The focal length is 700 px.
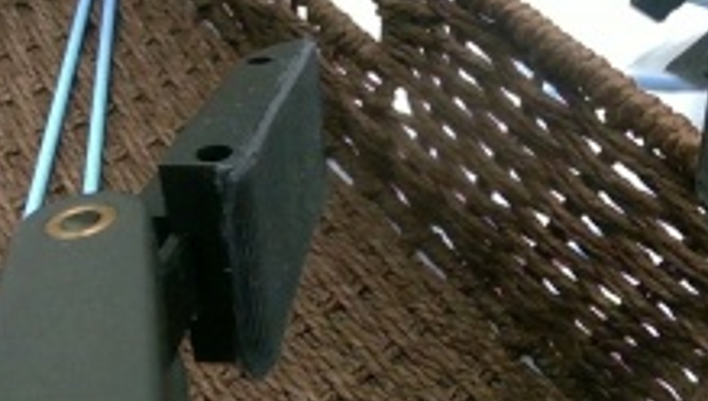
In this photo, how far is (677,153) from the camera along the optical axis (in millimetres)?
145

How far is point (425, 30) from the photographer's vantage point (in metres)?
0.20

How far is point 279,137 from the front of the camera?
3.63 inches

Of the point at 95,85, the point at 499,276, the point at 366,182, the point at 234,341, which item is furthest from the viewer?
the point at 95,85

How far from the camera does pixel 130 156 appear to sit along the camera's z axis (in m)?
0.28

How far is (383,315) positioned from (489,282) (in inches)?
1.50

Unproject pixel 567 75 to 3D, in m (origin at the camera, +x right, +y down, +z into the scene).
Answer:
(0.052, -0.030, 0.164)

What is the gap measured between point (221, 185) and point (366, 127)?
0.17 metres

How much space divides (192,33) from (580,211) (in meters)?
0.20

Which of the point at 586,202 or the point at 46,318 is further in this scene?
the point at 586,202

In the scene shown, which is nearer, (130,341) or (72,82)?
(130,341)

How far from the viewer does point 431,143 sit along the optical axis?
224 millimetres

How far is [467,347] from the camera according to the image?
9.33 inches

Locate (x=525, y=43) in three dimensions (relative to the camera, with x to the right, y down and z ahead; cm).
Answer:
(4.4, -4.0, 17.2)

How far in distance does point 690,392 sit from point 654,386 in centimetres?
1.6

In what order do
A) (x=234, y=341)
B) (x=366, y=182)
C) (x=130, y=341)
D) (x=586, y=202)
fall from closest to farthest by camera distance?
(x=130, y=341), (x=234, y=341), (x=586, y=202), (x=366, y=182)

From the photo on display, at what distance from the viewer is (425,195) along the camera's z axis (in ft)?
0.79

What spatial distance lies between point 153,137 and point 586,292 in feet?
0.58

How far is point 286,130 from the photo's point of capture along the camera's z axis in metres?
0.09

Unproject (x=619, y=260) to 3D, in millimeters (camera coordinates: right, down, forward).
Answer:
(69, 16, 175)

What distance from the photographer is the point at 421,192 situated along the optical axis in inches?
9.41

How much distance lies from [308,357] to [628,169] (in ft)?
0.40

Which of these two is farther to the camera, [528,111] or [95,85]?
[95,85]
